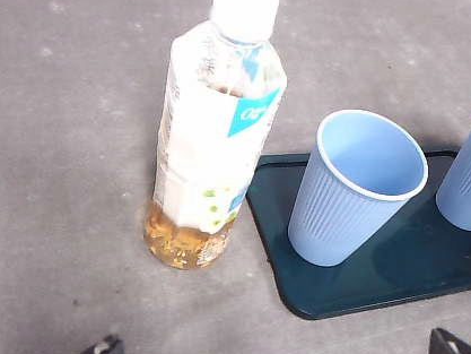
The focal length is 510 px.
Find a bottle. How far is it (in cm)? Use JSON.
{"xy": [226, 76], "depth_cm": 25.4}
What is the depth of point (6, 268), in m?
0.349
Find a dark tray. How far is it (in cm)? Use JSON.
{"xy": [419, 257], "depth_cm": 45.2}
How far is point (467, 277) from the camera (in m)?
0.453
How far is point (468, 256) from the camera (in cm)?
47.0
